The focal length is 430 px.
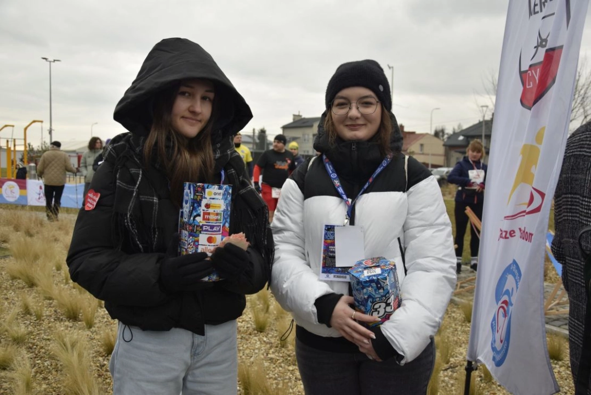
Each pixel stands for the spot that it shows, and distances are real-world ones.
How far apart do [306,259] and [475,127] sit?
62689 mm

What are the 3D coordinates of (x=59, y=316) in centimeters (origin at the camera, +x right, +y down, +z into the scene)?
(-233, 118, 424)

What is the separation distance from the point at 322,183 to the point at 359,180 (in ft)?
0.57

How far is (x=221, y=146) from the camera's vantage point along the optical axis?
2.00 meters

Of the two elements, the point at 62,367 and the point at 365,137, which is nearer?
the point at 365,137

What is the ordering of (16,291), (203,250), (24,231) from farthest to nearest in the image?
1. (24,231)
2. (16,291)
3. (203,250)

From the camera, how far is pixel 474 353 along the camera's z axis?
8.25 ft

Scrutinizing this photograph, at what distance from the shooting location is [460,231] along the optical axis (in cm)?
662

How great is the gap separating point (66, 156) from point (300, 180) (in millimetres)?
9827

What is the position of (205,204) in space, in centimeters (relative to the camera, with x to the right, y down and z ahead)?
(-34, 3, 161)

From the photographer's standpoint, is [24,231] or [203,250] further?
[24,231]

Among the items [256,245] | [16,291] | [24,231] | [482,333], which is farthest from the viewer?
[24,231]

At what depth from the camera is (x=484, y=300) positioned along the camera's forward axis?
7.95 feet

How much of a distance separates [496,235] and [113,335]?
318 centimetres

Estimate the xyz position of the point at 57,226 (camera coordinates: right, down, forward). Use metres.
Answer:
(-4.53, 0.55, 8.19)

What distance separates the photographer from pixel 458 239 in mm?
6441

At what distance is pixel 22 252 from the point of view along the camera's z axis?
597 centimetres

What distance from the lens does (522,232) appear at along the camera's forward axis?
6.75 feet

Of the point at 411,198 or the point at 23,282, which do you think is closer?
the point at 411,198

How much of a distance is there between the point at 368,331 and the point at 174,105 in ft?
4.07

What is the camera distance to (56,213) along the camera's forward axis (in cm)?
1013

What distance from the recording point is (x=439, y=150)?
69062mm

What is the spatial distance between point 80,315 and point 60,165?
6.98 m
